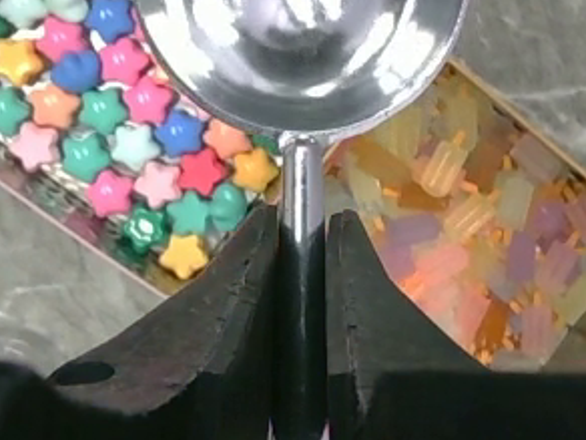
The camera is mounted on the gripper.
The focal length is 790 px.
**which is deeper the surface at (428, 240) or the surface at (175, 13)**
surface at (428, 240)

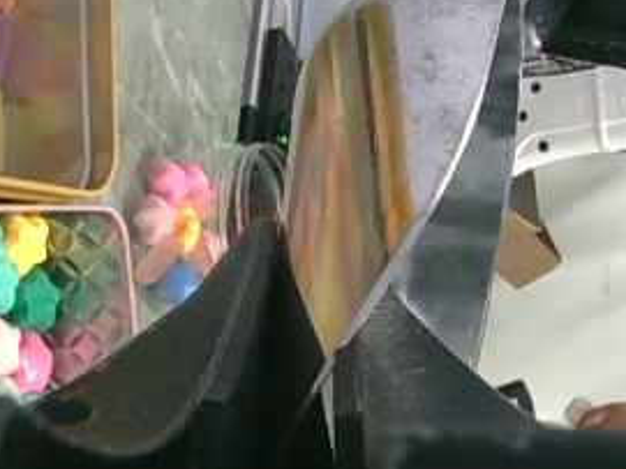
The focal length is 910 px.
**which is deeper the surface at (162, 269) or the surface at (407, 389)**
surface at (162, 269)

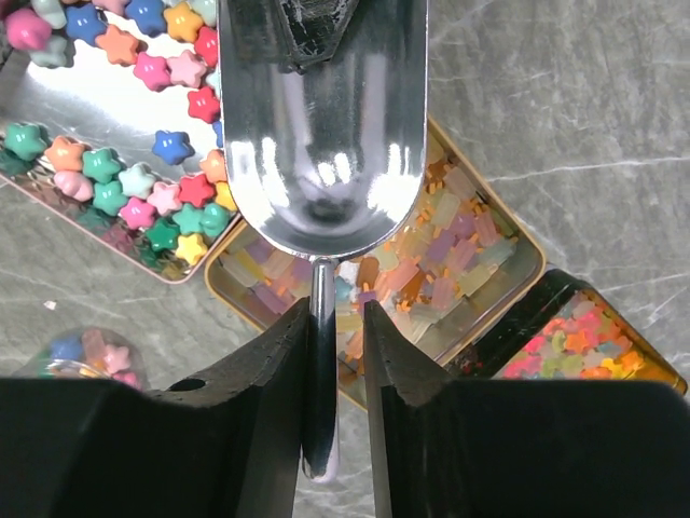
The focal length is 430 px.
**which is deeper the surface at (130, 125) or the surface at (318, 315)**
surface at (130, 125)

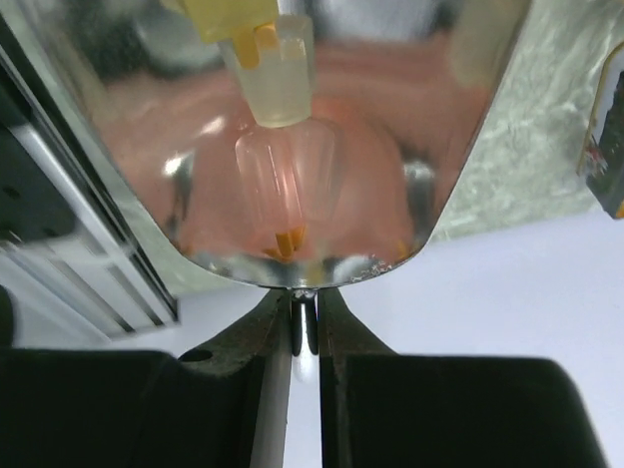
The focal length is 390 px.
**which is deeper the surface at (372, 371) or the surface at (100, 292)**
surface at (100, 292)

